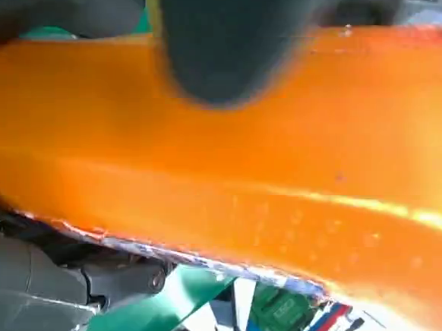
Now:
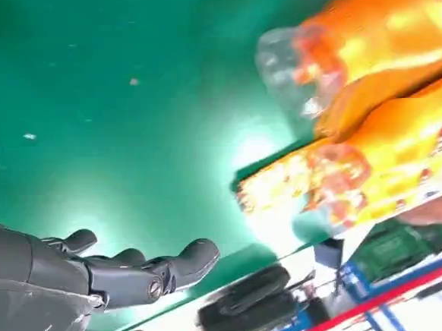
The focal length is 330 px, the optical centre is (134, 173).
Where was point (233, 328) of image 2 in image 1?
out of view
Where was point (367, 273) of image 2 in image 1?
out of view
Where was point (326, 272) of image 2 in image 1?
out of view
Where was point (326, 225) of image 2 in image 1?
[212, 282]
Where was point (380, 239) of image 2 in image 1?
[277, 303]
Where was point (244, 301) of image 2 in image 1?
out of view
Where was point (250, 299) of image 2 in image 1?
out of view
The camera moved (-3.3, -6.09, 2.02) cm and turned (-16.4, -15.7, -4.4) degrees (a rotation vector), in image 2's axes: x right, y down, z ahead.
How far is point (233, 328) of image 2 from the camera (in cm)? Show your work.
In image 1: out of view, so can't triangulate
Depth by eye ≈ 89.5 cm
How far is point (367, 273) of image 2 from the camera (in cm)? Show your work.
In image 1: out of view, so can't triangulate
Depth by eye ≈ 227.2 cm
